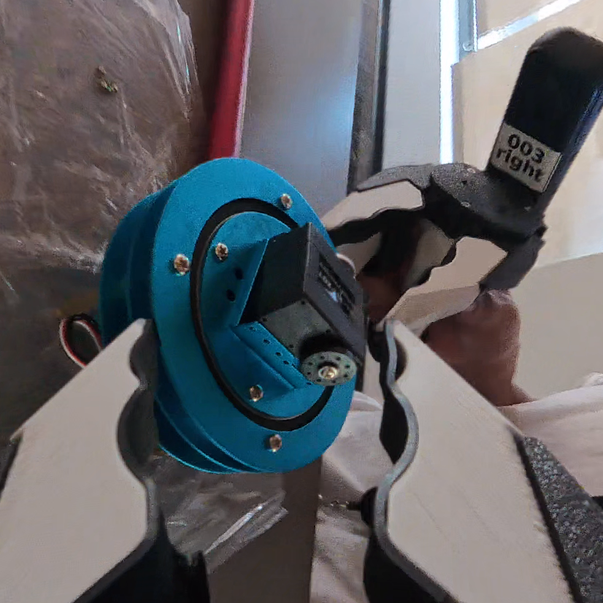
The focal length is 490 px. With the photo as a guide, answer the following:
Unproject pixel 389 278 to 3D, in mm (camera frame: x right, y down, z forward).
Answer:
(52, -10, 309)

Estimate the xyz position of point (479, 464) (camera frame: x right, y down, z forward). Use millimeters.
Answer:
(30, 29, 83)

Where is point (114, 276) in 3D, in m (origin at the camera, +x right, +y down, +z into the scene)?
(-0.063, -0.007, 0.165)

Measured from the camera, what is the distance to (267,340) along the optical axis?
0.171 metres

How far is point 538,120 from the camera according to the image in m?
0.292

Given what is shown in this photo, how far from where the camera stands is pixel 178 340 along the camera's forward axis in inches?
6.00

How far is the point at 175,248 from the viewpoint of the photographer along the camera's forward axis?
0.525ft

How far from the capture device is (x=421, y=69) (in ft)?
8.299

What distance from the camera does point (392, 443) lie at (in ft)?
0.353

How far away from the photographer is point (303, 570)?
0.930 feet

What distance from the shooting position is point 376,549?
0.070 metres

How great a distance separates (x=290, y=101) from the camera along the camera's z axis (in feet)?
1.268
